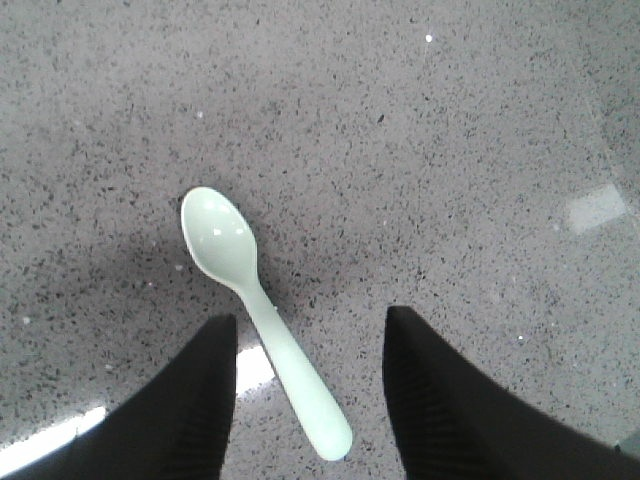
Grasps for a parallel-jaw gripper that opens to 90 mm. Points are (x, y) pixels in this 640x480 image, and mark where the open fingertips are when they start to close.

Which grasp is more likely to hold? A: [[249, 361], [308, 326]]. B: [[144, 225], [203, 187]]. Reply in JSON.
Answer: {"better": "A", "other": "finger_hits_object"}

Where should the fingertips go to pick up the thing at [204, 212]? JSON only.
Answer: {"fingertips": [[236, 343], [299, 307]]}

